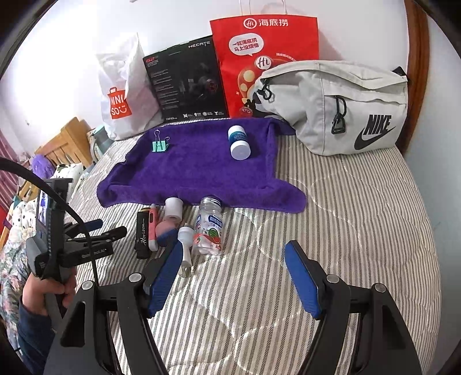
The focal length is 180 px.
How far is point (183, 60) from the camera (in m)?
0.33
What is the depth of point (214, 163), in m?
0.33
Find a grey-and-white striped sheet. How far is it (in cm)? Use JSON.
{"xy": [237, 317], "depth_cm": 17.1}
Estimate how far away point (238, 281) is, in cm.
20.1
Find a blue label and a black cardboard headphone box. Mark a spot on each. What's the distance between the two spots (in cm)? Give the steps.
Blue label: at (237, 136), depth ≈ 32.0 cm
Black cardboard headphone box: at (183, 73), depth ≈ 36.2 cm
Gap in the image plane ≈ 24.3 cm
Depth gap = 36.2 - 32.0 = 4.2 cm
Total distance = √(gap in the image plane² + depth gap²) = √(24.3² + 4.2²) = 24.7 cm
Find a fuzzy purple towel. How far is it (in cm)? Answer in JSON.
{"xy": [197, 167], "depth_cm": 33.5}
